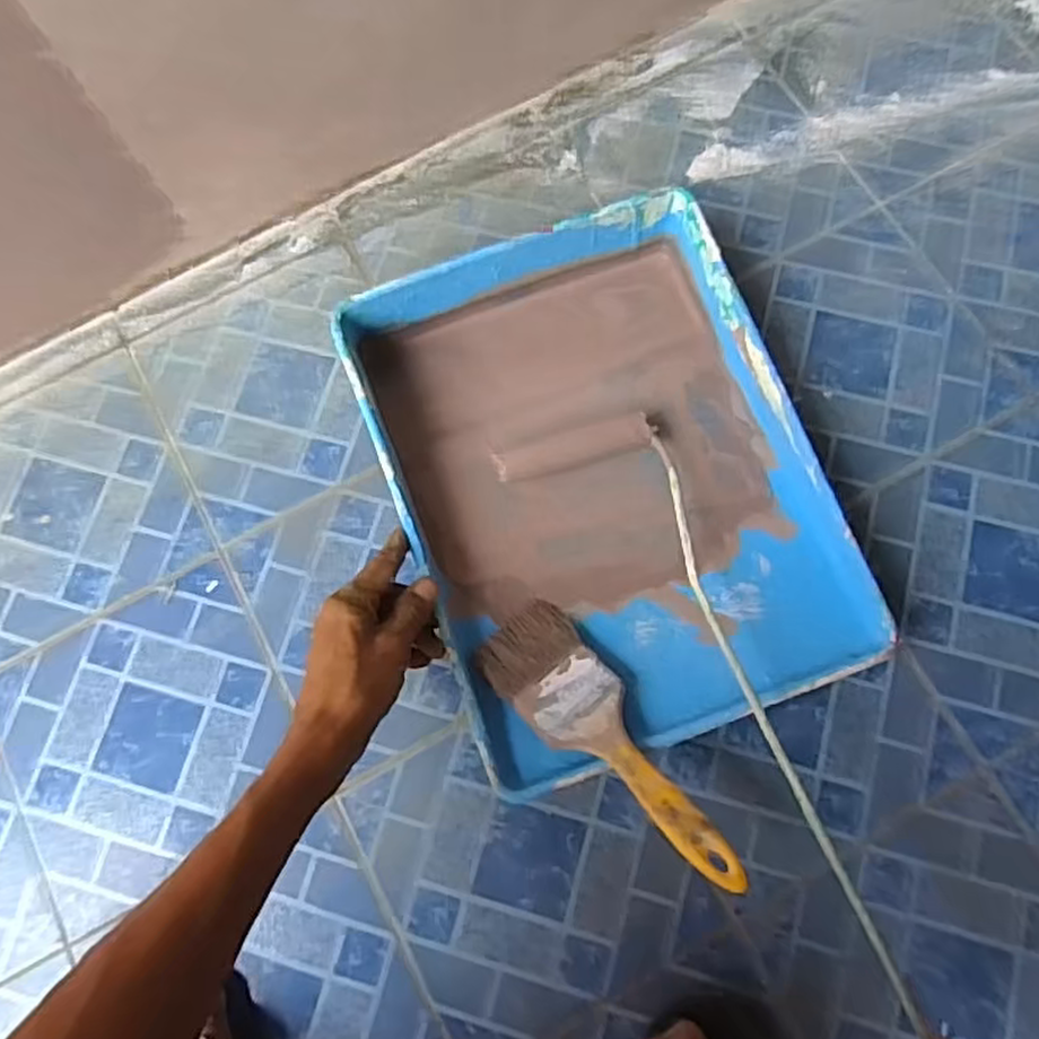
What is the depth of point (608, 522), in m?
0.519
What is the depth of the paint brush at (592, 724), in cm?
48.4
